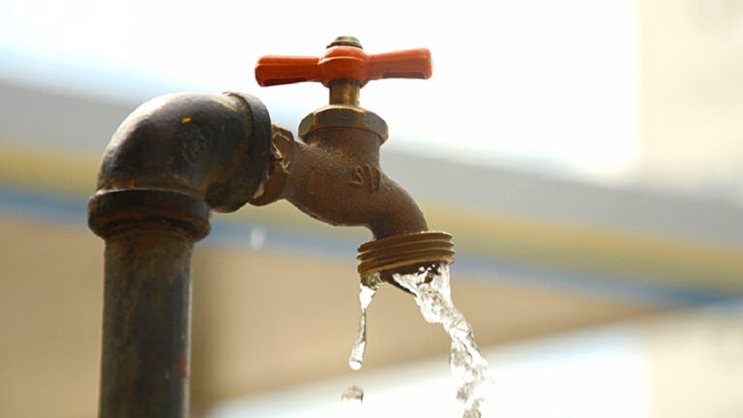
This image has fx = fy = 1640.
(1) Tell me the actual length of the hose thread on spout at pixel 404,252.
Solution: 2.8 centimeters
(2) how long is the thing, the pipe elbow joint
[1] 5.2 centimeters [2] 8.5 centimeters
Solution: 1
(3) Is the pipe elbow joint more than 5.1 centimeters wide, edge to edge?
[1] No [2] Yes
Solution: 1
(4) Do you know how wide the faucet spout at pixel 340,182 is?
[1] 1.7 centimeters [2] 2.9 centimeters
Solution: 2
